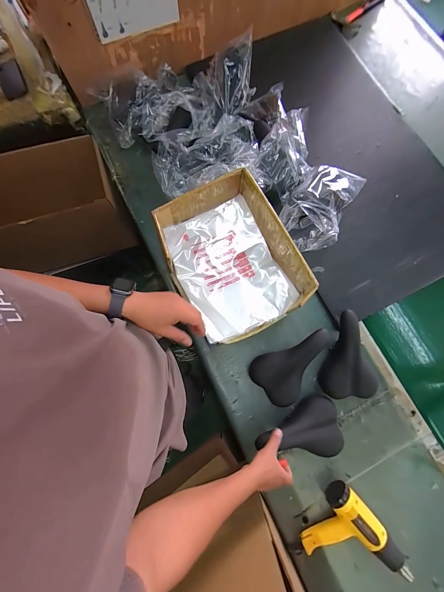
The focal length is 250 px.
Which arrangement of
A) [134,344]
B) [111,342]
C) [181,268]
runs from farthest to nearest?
[181,268], [134,344], [111,342]

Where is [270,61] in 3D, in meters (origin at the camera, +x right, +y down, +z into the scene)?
(0.206, -0.994, 1.050)

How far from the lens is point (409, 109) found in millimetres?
1041

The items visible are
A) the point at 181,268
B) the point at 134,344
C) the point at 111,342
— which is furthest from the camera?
the point at 181,268

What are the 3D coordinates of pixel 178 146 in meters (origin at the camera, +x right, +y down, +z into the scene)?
(-0.146, -0.503, 0.833)

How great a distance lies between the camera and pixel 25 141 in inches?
36.54

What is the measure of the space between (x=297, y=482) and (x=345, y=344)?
1.396 feet

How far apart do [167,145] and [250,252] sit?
445 mm

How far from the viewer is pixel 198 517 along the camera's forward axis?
0.42 m

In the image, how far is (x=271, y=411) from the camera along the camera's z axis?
0.76m

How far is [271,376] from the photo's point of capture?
748mm

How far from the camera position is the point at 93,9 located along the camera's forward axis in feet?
2.51

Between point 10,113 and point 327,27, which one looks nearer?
point 10,113

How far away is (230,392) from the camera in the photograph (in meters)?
0.77

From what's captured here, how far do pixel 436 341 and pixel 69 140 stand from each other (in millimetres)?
1558

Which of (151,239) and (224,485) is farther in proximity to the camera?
(151,239)

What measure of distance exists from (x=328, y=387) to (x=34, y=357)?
0.77 meters

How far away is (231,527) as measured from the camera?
0.61 m

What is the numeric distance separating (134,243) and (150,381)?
0.86 meters

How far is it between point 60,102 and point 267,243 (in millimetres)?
905

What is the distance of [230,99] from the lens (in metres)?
0.87

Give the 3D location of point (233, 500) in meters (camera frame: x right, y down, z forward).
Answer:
(0.022, 0.390, 0.473)

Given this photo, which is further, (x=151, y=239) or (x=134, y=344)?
(x=151, y=239)
